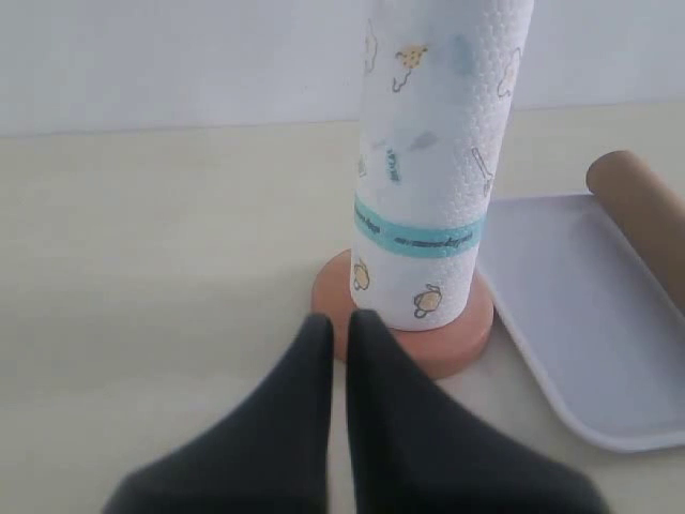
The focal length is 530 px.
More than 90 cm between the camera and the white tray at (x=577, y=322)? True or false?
False.
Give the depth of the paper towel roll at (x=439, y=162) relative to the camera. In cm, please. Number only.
26
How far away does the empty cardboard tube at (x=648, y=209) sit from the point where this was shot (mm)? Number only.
412
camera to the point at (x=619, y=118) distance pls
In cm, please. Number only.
71
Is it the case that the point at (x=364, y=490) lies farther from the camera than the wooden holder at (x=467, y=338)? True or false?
False.
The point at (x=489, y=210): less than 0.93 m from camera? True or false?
True.
